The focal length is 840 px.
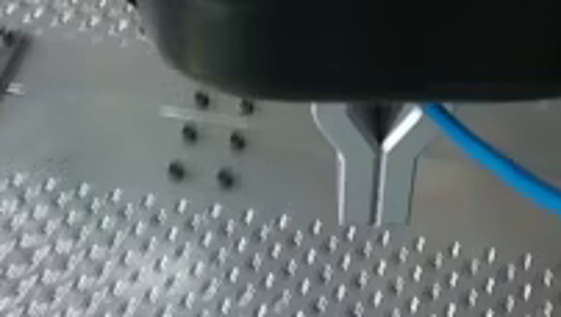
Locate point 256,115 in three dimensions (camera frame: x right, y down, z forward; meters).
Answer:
(-0.015, -0.027, 0.537)

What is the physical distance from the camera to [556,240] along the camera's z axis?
18.76 inches

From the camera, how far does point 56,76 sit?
0.558 meters

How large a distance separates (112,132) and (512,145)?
0.249 meters

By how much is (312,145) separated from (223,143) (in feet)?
0.181

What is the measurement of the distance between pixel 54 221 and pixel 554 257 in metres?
0.285

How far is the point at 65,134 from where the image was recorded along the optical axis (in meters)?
0.529

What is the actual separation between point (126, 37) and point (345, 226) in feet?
0.692

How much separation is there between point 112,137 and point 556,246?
27.3cm

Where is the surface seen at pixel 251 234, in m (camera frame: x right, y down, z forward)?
(-0.017, 0.044, 0.482)

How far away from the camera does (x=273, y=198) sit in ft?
1.631

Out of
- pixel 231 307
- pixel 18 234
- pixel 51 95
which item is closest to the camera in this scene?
pixel 231 307

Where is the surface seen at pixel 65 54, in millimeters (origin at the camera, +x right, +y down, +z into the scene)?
(-144, -70, 570)

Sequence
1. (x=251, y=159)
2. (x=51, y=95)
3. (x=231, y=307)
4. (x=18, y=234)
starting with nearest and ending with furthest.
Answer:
(x=231, y=307) → (x=18, y=234) → (x=251, y=159) → (x=51, y=95)

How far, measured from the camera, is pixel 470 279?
462mm

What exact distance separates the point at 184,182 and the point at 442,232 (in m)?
0.155

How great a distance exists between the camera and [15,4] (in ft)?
1.974

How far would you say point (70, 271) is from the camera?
47.1cm

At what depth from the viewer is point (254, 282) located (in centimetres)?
46.2

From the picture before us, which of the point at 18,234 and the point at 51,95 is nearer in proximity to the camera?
the point at 18,234

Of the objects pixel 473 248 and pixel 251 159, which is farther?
pixel 251 159

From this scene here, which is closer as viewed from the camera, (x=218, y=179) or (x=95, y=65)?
(x=218, y=179)

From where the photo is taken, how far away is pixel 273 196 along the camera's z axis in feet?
1.634
